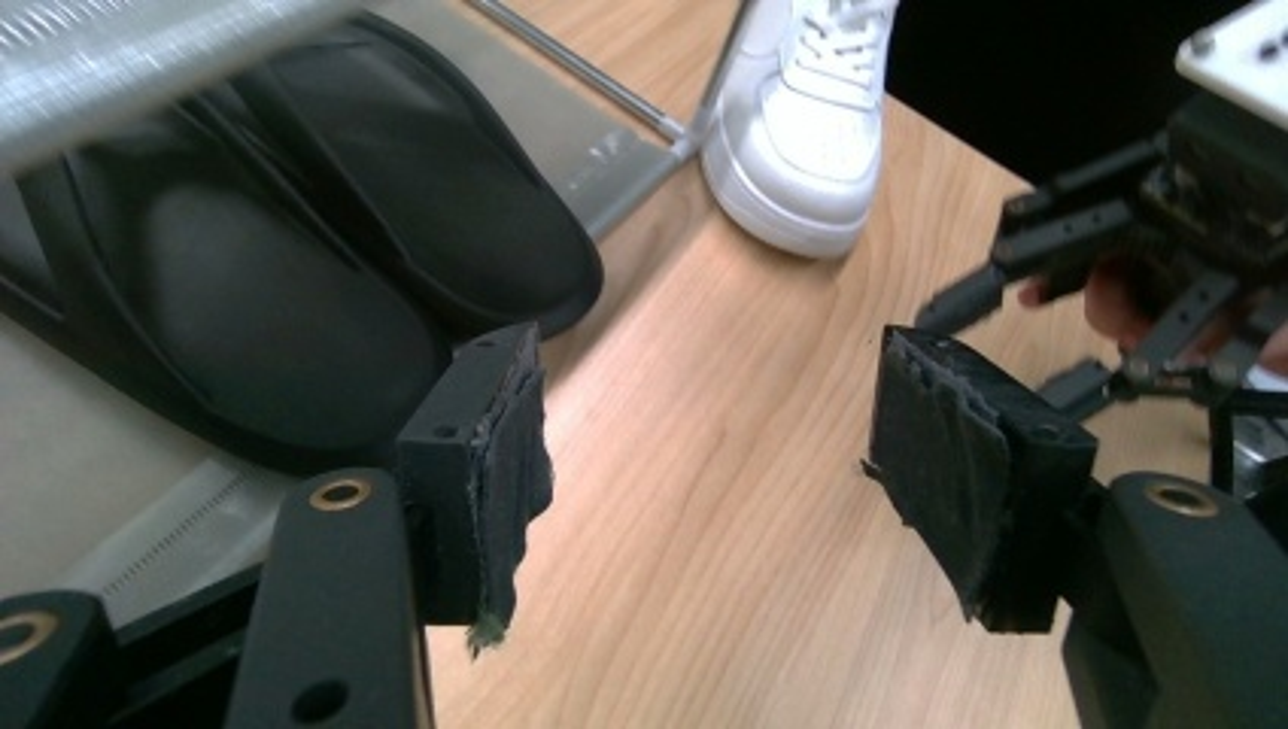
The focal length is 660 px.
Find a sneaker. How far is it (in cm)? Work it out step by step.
Position in the image: (794, 144)
Edges: (715, 115), (878, 131)
Span in pixels = √((878 - 715)² + (131 - 115)²) = 164 px
True span ≈ 9.4 cm
Distance from the camera = focal length × true span / span in pixels = 660 × 9.4 / 164 = 37.8 cm
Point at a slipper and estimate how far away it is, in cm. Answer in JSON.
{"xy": [423, 180], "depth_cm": 31.4}
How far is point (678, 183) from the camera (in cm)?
40.1
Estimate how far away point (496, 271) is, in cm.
29.6
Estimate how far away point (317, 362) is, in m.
0.254
